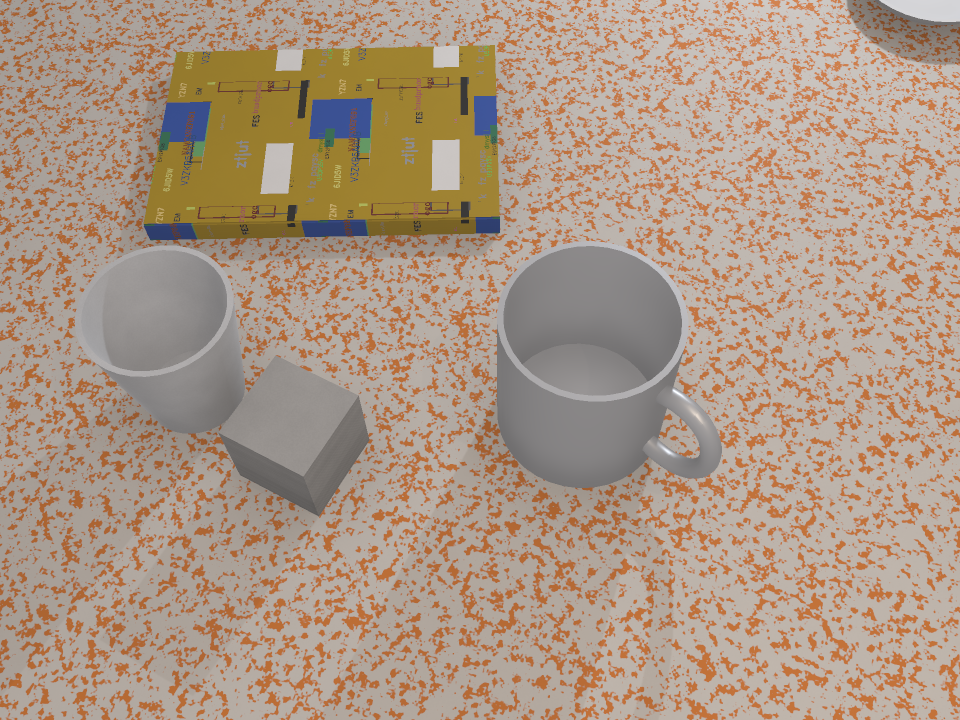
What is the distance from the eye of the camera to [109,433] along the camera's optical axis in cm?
56.0

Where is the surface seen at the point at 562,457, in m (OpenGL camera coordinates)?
(0.040, -0.048, -0.512)

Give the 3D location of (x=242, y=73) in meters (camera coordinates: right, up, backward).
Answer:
(-0.153, 0.185, -0.676)

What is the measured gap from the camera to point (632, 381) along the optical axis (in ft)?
1.86

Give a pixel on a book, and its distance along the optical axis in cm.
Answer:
[328,144], 64.3 cm

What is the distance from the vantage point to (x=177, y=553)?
0.53 metres

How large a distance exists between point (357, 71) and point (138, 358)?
24.3 cm

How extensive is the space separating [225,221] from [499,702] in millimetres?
315

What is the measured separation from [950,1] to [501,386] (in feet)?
1.48

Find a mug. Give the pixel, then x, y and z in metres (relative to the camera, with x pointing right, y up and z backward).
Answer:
(594, 348), at (0.063, 0.006, -0.577)

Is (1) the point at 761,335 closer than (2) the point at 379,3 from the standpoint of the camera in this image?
Yes

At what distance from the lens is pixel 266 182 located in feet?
2.06

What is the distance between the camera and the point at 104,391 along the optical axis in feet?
1.88

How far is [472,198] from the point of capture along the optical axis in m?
0.62

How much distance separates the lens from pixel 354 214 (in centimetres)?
61.5

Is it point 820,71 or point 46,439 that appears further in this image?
point 820,71

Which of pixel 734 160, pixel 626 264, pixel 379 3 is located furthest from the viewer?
pixel 379 3

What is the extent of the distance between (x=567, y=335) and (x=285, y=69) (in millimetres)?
268

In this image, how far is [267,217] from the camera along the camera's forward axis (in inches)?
24.21
